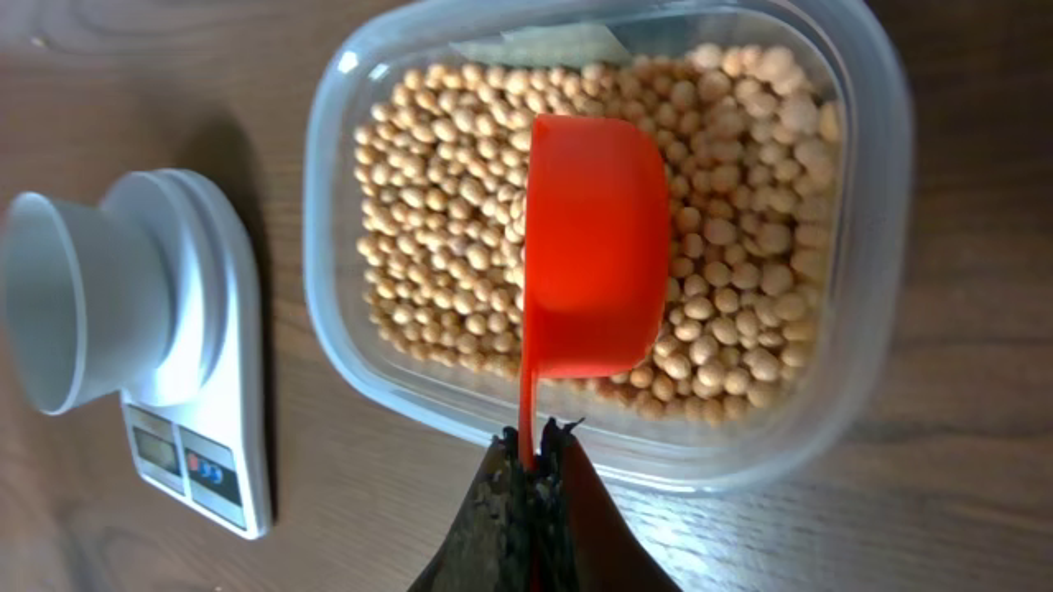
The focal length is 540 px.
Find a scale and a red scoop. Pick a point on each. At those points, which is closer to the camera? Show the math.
Scale: at (191, 405), depth: about 32.9 cm
Red scoop: at (598, 196), depth: about 9.9 cm
Comparison: 9.9 < 32.9
Closer to the camera: red scoop
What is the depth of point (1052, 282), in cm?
13.4
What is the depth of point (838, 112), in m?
0.106
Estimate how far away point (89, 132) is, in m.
0.432
